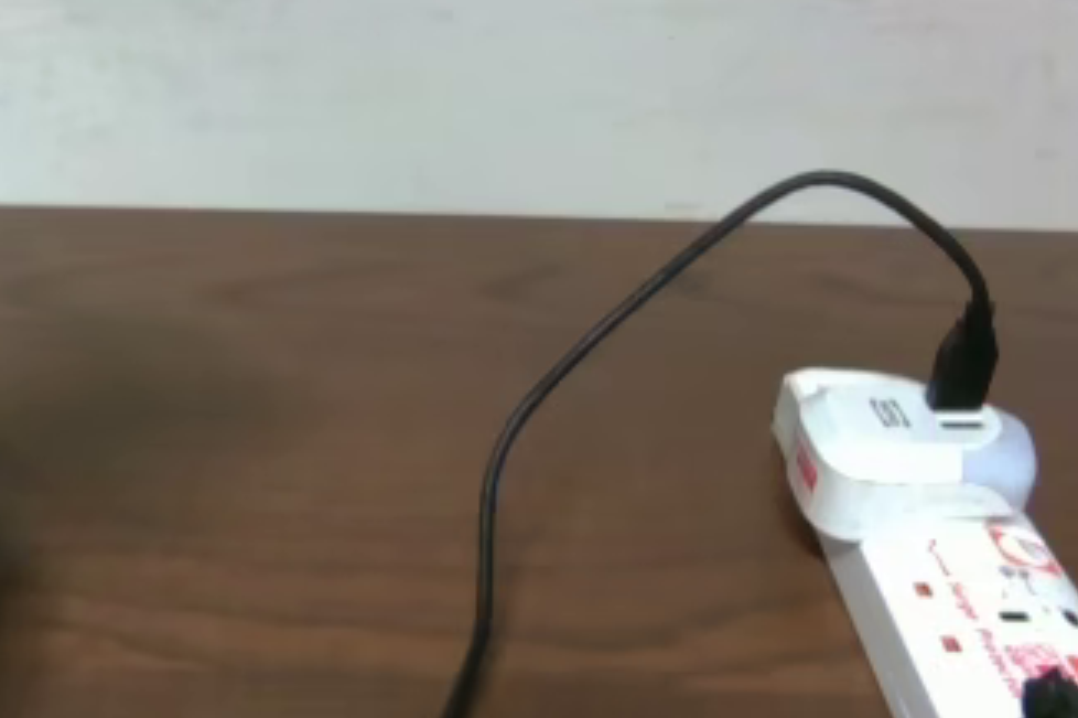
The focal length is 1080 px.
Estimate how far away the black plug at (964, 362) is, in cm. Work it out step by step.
Real size ≈ 3.4 cm
Edge pixels: (952, 411), (980, 302)
Size in the image = √((980 - 952)² + (411 - 302)²) = 113 px
Depth = focal length · real size / size in the image = 1080 · 3.4 / 113 = 32.5 cm
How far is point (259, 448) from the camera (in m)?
0.414
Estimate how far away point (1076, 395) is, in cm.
44.7
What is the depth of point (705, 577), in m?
0.354
